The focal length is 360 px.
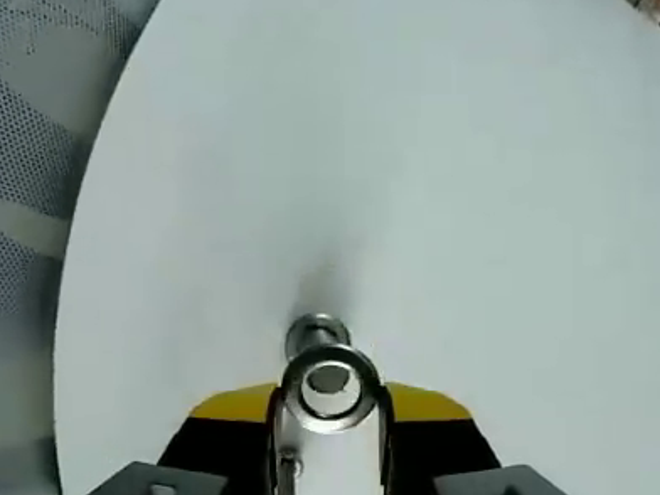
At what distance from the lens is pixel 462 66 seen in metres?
0.224

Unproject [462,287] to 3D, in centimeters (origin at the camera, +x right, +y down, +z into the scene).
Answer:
(8.5, 2.6, 21.7)

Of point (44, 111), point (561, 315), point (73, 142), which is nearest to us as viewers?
point (44, 111)

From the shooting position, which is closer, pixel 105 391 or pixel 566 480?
pixel 105 391

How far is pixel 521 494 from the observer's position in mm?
49

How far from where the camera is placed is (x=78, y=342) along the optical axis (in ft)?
0.621

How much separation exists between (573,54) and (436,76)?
16.8cm

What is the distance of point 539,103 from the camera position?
0.231 m

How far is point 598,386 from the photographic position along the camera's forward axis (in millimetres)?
230

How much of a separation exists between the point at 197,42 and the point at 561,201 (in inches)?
11.43

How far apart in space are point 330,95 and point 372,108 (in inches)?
1.12

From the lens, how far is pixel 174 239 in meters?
0.199

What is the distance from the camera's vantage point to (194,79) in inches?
8.03

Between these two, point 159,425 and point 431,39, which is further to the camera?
point 431,39

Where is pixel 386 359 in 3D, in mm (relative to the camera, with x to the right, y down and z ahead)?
(35, 69, 210)

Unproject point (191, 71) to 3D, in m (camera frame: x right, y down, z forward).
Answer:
(-0.092, -0.117, 0.204)

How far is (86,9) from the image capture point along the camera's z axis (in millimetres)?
168

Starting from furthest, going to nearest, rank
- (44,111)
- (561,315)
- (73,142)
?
(561,315)
(73,142)
(44,111)

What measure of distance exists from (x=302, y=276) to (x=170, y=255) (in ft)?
0.264

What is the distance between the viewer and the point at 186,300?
19.9 cm

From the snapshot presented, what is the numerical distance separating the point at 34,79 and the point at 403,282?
285mm

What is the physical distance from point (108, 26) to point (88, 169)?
0.116m

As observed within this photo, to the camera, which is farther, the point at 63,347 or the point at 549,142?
the point at 549,142
